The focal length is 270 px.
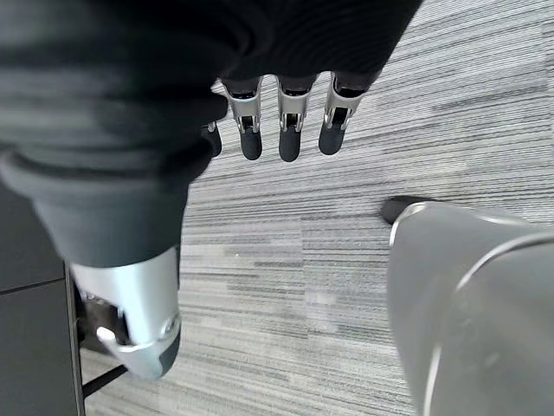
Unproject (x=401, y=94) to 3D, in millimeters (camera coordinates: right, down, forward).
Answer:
(273, -251, 543)

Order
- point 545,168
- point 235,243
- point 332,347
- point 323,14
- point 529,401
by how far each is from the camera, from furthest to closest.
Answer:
point 235,243, point 332,347, point 545,168, point 529,401, point 323,14

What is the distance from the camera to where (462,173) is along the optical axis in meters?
0.500

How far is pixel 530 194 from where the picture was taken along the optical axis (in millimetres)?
459

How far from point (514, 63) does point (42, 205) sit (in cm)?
68.0

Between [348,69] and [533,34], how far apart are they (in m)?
0.620

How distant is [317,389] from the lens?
67.1cm

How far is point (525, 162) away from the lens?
460 mm

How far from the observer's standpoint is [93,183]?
2.37 inches

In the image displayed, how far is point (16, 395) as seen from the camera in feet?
1.969

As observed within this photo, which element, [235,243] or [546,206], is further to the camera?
[235,243]

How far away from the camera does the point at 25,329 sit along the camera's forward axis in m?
0.622

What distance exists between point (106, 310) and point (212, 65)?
0.074 m

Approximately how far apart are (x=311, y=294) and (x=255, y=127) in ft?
1.790

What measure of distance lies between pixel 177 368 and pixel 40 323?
0.424m

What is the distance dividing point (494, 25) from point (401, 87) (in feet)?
0.562

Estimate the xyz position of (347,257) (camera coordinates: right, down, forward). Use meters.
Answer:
(0.187, 0.082, 0.604)

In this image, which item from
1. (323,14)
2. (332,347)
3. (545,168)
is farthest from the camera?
(332,347)

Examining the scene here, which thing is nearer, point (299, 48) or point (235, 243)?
point (299, 48)

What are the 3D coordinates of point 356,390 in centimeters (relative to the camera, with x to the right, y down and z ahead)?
(21.3, 39.0, 62.8)

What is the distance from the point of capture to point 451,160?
0.508m

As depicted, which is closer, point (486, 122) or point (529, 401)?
point (529, 401)

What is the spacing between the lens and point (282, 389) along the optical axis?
2.362ft
